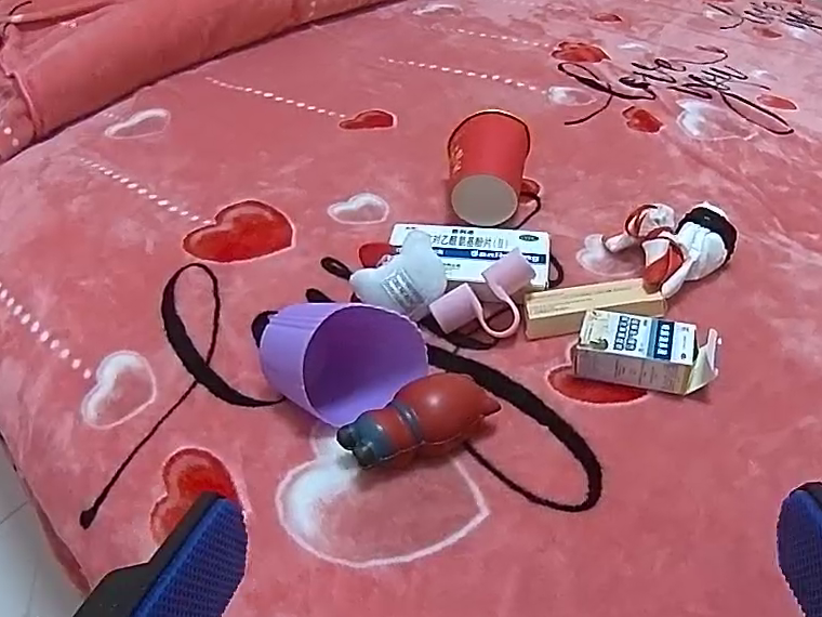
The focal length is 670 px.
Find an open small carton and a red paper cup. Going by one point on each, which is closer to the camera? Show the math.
Open small carton: pixel (638, 350), depth ≈ 37.4 cm
Red paper cup: pixel (487, 163), depth ≈ 48.9 cm
Depths: 37.4 < 48.9
Closer to the camera: open small carton
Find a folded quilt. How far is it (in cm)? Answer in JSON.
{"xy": [254, 12], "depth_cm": 86.6}
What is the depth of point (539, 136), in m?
0.65
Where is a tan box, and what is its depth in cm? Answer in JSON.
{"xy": [584, 299], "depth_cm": 42.7}
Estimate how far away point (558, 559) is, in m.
0.29
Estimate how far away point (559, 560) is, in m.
0.29
